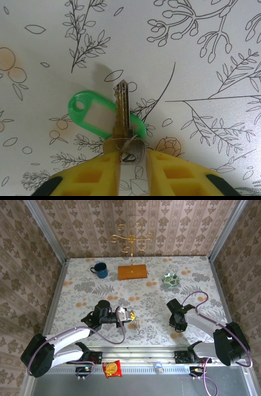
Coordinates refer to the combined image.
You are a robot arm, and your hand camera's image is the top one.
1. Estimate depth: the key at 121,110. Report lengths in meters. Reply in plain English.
The depth of the key at 121,110 is 0.090 meters.
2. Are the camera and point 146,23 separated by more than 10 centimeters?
No
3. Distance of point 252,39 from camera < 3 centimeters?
No
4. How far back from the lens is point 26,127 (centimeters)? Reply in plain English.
Point 26,127 lies at roughly 9.7 centimeters from the camera.
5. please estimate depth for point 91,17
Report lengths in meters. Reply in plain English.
The distance from the camera to point 91,17 is 0.077 meters.
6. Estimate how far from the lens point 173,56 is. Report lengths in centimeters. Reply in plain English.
The estimated depth of point 173,56 from the camera is 8.3 centimeters.
